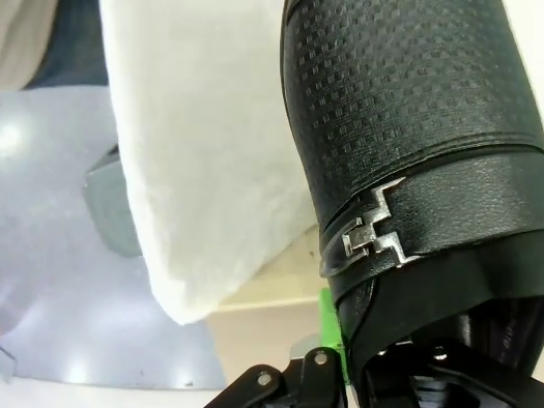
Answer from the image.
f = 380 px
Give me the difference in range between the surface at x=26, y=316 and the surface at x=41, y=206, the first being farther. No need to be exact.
26 centimetres

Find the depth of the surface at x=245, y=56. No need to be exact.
29 centimetres

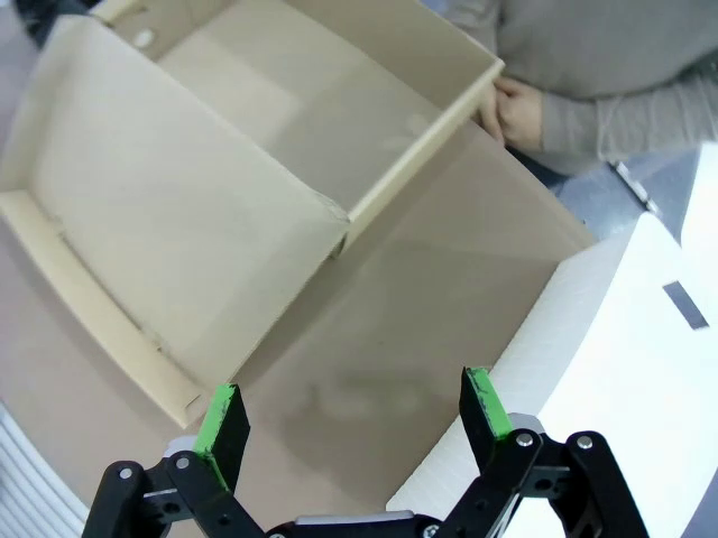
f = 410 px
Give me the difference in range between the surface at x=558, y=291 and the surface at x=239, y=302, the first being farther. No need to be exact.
6 centimetres

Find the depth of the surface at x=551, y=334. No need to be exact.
31 centimetres

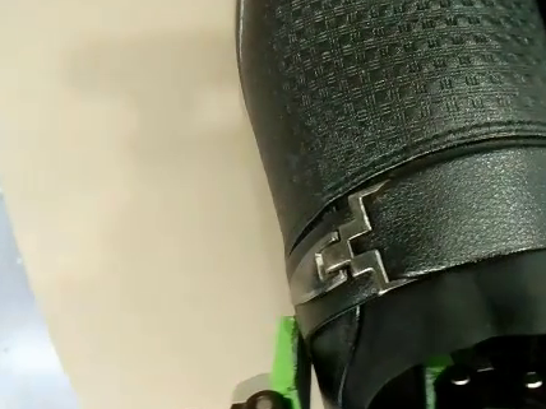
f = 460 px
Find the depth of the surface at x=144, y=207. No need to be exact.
17 centimetres

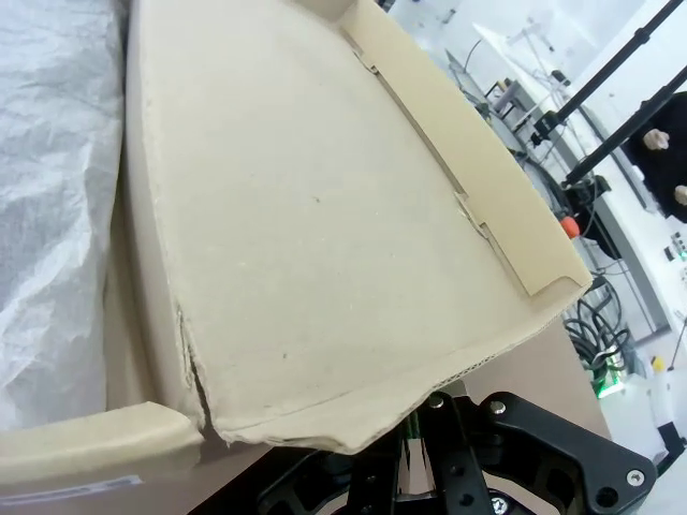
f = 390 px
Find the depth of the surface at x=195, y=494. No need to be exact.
16 centimetres

